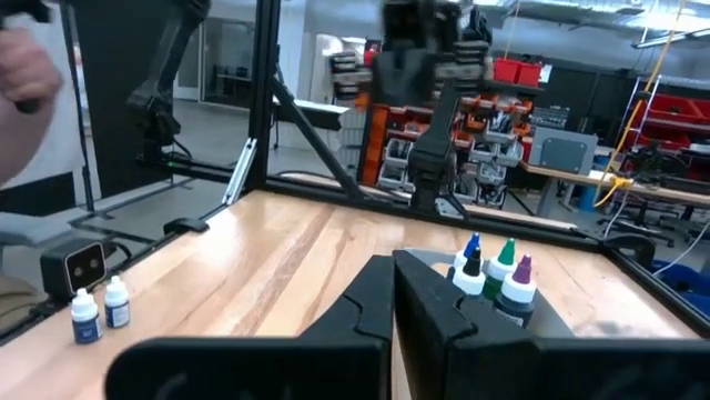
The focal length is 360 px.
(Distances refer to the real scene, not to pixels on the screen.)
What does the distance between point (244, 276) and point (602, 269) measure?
2.014 ft

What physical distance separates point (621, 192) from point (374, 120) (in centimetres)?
171.5

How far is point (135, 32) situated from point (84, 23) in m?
0.342

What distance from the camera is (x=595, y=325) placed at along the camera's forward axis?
1.503ft

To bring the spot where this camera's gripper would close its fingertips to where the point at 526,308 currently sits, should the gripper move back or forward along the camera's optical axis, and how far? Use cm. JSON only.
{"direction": "forward", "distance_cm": 21.0}

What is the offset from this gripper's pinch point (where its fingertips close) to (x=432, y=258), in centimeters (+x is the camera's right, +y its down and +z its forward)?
(7.8, 4.6, 31.0)

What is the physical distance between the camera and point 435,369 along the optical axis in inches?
2.59

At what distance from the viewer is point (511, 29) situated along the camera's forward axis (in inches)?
168.43

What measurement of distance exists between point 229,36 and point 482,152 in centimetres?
362.9

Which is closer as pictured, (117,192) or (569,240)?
(569,240)

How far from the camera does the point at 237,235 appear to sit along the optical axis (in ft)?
1.818

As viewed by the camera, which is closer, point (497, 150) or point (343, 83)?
point (343, 83)

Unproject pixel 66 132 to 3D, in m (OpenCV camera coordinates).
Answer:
(-1.788, -0.430, 2.176)

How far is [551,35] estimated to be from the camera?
4200 millimetres

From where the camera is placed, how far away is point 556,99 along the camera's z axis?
152.54 inches

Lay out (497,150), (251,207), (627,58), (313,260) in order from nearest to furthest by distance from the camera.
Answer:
(313,260) < (251,207) < (497,150) < (627,58)

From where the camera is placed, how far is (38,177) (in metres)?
2.074

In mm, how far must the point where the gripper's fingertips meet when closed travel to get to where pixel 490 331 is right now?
51

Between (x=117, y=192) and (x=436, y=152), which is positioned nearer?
(x=436, y=152)

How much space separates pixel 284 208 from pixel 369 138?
205.0 centimetres

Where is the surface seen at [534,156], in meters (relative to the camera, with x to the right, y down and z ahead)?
(1.080, -0.283, 2.168)

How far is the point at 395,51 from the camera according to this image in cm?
39.1

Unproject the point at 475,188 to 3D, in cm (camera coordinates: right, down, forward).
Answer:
(76.4, -9.3, 230.3)

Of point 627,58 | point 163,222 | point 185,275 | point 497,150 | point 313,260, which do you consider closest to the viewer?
point 185,275

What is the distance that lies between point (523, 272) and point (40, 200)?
8.870 feet

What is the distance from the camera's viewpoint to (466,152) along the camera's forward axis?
222.9 cm

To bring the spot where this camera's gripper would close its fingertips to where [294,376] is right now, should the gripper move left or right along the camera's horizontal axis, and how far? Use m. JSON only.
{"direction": "left", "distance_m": 0.017}
